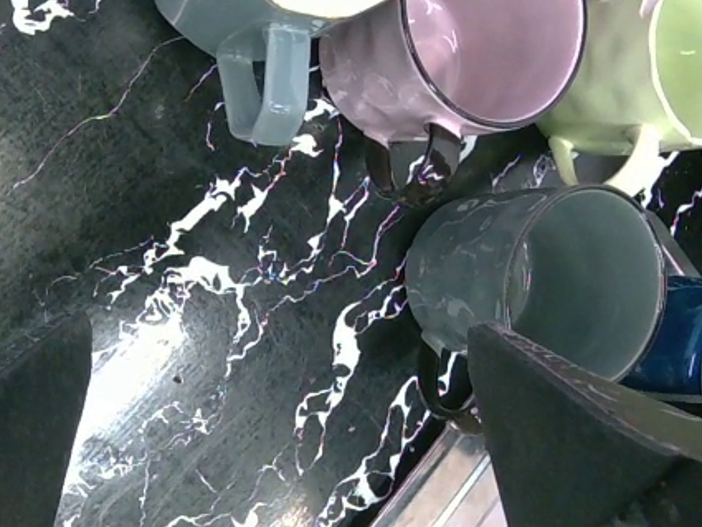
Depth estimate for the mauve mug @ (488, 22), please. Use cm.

Approximately 30.8 centimetres.

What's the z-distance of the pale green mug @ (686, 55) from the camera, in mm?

The depth is 342 millimetres.

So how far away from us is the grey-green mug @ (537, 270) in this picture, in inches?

Estimated at 14.2 inches.

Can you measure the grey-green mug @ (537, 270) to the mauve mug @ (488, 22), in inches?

Close to 5.3 inches.

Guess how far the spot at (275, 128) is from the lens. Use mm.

The spot at (275, 128) sits about 205 millimetres away.

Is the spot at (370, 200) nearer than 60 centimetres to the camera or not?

Yes

